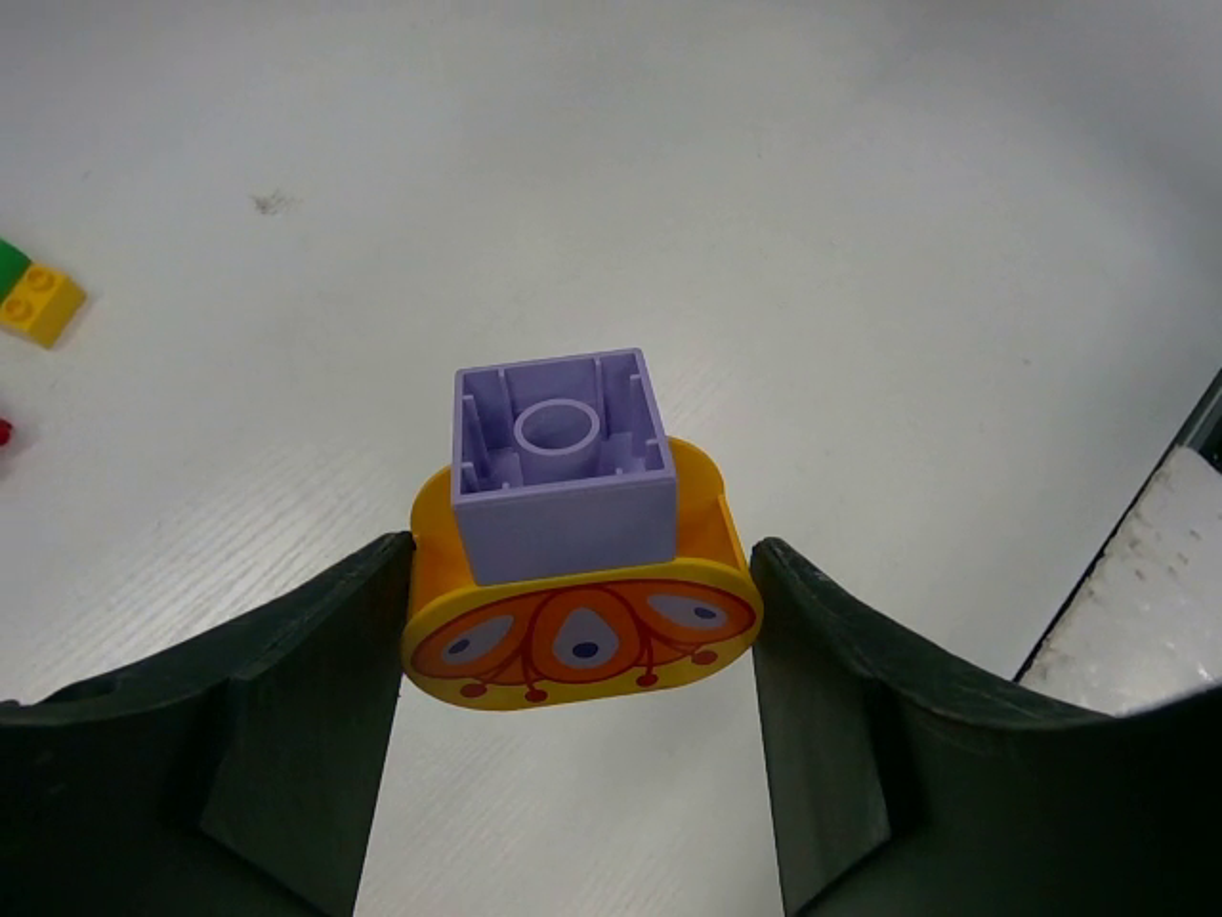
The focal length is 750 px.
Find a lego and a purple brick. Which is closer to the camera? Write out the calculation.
Lego: at (44, 300), depth: about 32.9 cm
Purple brick: at (562, 472), depth: about 10.8 cm
Comparison: 10.8 < 32.9
Closer: purple brick
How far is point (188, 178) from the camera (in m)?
0.375
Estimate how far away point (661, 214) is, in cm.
41.3
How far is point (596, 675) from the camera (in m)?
0.133
